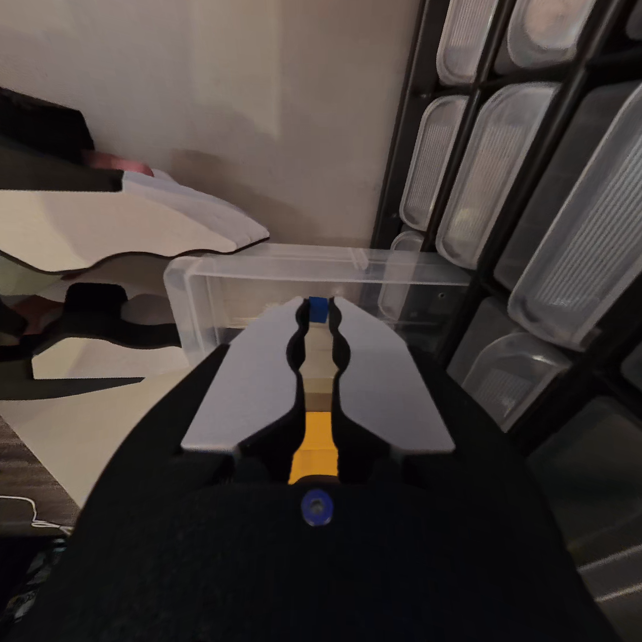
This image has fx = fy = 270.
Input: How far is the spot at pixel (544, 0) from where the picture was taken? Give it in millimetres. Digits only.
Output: 68
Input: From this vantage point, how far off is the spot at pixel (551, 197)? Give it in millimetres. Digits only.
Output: 75
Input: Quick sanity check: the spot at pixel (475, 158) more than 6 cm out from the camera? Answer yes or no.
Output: yes
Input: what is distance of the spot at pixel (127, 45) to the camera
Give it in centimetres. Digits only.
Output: 13.4
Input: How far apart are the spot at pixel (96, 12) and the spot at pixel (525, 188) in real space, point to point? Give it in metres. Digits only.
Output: 0.203
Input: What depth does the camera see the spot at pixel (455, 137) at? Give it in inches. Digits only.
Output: 4.6
